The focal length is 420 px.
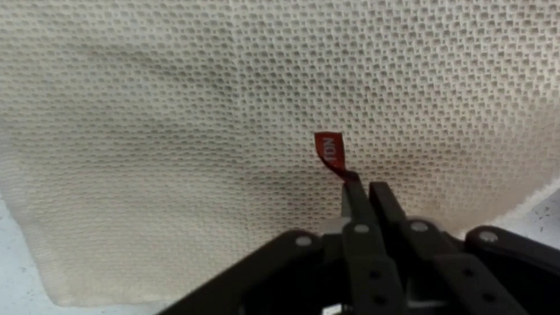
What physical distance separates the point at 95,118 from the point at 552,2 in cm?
25.0

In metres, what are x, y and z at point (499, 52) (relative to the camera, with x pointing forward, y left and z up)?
(0.213, -0.113, 0.054)

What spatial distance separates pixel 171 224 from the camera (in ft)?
0.92

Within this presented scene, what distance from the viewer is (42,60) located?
23.3 centimetres

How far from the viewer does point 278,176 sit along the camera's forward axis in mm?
257

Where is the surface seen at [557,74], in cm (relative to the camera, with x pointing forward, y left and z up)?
(21.6, -14.6, 4.3)

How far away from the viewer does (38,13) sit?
22.0 cm

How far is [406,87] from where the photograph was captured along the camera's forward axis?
224 mm

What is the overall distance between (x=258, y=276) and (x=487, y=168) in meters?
0.19

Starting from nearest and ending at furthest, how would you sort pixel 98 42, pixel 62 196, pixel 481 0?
1. pixel 481 0
2. pixel 98 42
3. pixel 62 196

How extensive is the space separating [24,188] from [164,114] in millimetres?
115

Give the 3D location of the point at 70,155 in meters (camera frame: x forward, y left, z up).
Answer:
(0.262, 0.130, 0.001)

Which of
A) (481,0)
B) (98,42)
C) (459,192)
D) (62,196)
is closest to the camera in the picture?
(481,0)

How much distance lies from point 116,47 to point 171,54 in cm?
2.9

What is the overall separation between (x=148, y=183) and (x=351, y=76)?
0.14m

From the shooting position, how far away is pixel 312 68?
223mm

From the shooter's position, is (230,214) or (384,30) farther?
(230,214)

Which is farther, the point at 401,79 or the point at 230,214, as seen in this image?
the point at 230,214

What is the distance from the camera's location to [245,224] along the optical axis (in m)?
0.28

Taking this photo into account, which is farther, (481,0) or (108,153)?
(108,153)

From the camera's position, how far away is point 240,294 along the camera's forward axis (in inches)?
3.82

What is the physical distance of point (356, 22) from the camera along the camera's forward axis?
211 mm

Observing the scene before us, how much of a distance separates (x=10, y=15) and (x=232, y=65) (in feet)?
0.38
